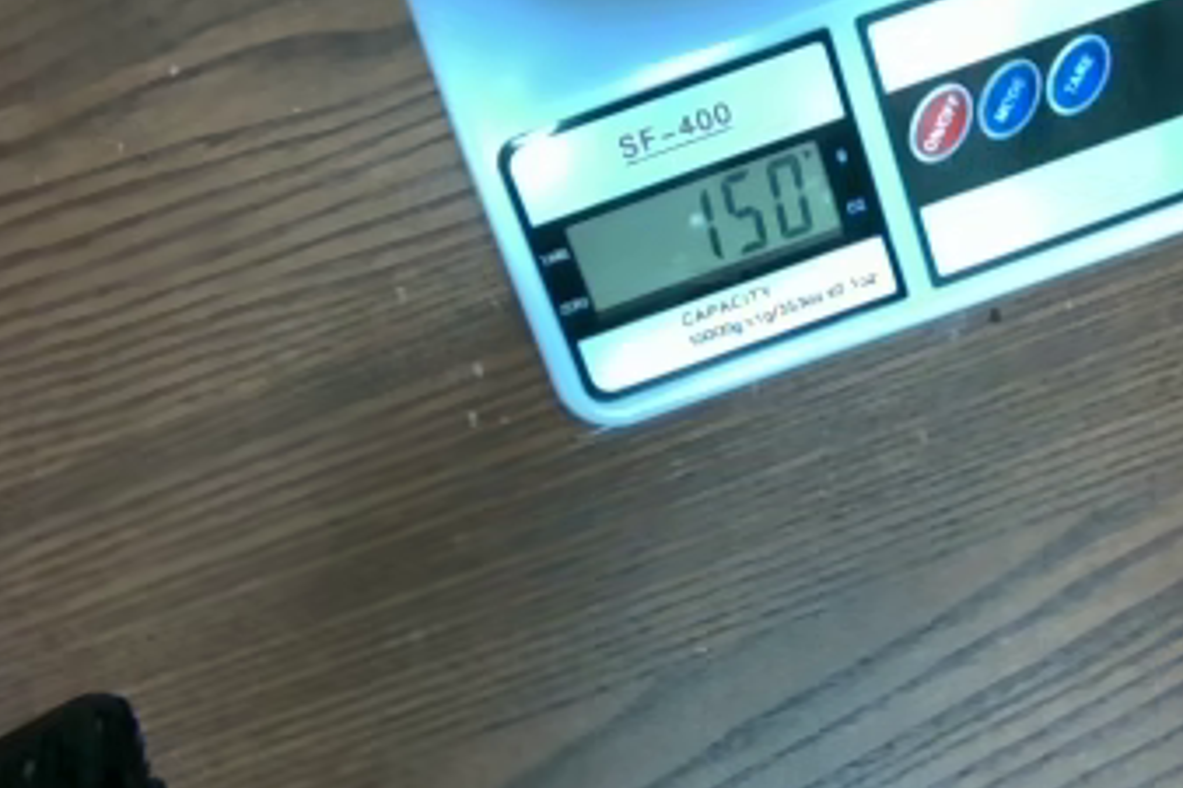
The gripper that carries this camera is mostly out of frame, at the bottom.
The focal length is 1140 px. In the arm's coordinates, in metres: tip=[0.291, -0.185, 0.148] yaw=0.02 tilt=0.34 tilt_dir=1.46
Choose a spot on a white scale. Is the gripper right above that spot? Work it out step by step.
White scale: at (859, 99)
Spot straight below the gripper: (676, 428)
Error right in the picture ≈ 0.035 m
Error up in the picture ≈ 0.069 m
Picture right, in the arm's axes = (cos(yaw), sin(yaw)) = (cos(0.02), sin(0.02)) = (1.000, 0.020)
Picture up, in the arm's axes = (-sin(yaw), cos(yaw)) = (-0.020, 1.000)
Move = error right × picture right + error up × picture up = 0.035 × (1.000, 0.020) + 0.069 × (-0.020, 1.000) = (0.034, 0.070) m
New position = tip + move = (0.291, -0.185) + (0.034, 0.070) = (0.325, -0.115) m
Length of the move = √(0.034² + 0.070²) = 0.078 m
Lined up (within 0.02 m)? 0.078 ≥ 0.02, so no
